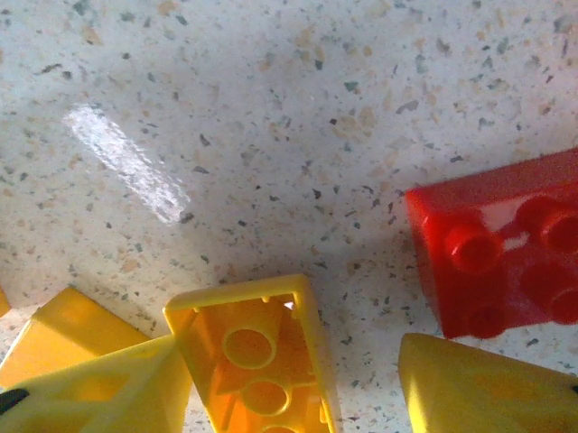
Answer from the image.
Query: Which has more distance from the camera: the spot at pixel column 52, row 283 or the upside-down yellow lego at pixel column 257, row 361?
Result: spot at pixel column 52, row 283
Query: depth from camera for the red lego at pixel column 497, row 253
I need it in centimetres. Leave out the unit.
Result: 7
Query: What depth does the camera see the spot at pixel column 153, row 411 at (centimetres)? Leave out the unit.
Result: 7
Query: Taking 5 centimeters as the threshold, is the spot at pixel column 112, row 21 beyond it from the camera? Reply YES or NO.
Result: YES
